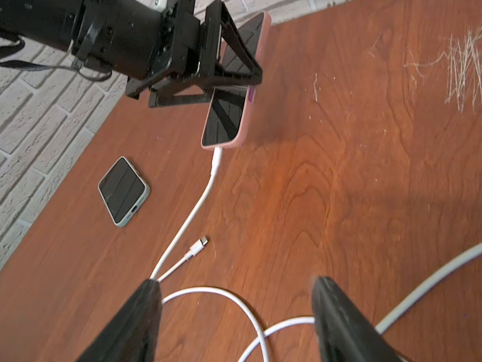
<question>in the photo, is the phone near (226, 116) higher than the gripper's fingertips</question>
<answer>Yes.</answer>
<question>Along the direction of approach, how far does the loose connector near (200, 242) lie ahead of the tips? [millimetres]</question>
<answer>Projected onto the approach axis, the distance from the fingertips to the loose connector near (200, 242) comes to 166 mm.</answer>
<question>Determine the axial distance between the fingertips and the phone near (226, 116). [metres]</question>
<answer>To be level with the phone near (226, 116), the gripper must still advance 0.193 m.</answer>
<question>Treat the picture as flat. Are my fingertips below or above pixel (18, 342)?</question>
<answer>In the picture, the fingertips are above pixel (18, 342).</answer>
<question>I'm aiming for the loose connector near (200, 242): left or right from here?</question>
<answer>In the photo, the loose connector near (200, 242) is found to the left of the gripper.</answer>
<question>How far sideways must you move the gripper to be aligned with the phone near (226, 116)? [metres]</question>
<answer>The off-center distance of the phone near (226, 116) from the gripper centerline is 0.015 m left.</answer>
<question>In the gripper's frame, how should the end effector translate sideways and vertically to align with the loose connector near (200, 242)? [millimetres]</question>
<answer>The alignment correction needed for the loose connector near (200, 242) in the gripper's frame is 48 mm left and 146 mm down.</answer>
